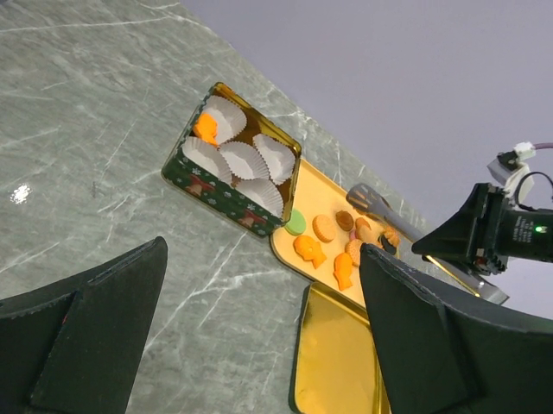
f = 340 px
Which direction in the image should the pale orange cookie near (323, 226) move to be in line with the gripper? Say right or left.
Options: left | right
-> left
To widen the gripper's gap from the orange fish cookie near (308, 247), is a move to the left or to the right needed?
Options: left | right
-> left
